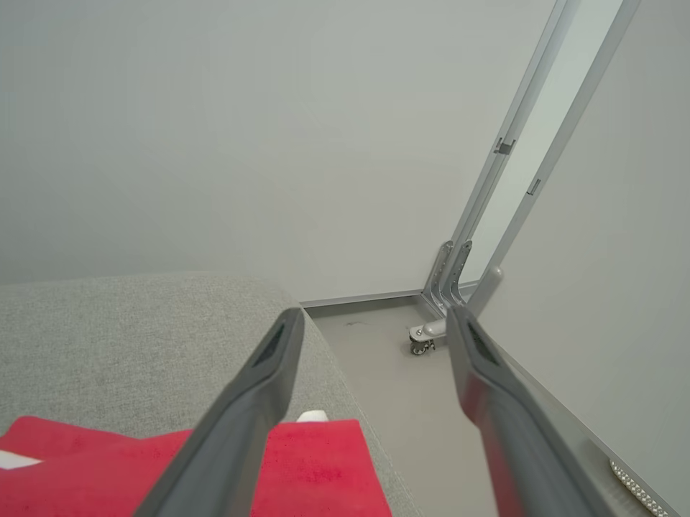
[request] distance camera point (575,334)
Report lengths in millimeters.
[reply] 529 mm
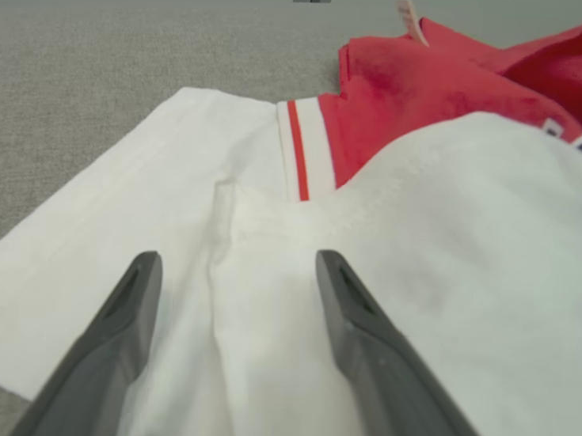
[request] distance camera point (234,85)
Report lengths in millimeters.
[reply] 193 mm
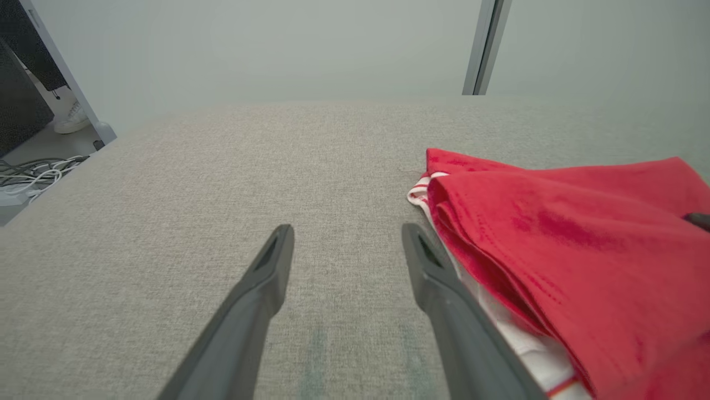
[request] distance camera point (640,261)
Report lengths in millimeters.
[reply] 117 mm
